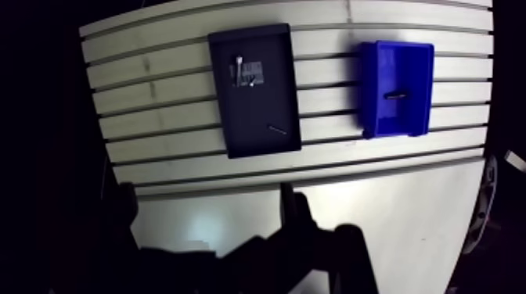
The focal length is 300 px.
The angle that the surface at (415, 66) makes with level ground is 84 deg.
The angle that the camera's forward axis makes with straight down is 20 deg.
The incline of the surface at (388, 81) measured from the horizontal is 2 deg.
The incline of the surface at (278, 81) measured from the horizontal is 3 deg.
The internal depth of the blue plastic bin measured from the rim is 2.8 in.
